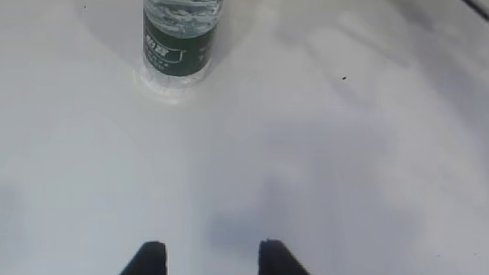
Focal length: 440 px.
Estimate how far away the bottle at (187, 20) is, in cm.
32.4
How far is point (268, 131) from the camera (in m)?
0.399
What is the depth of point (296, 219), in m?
0.374
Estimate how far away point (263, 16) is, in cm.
44.2
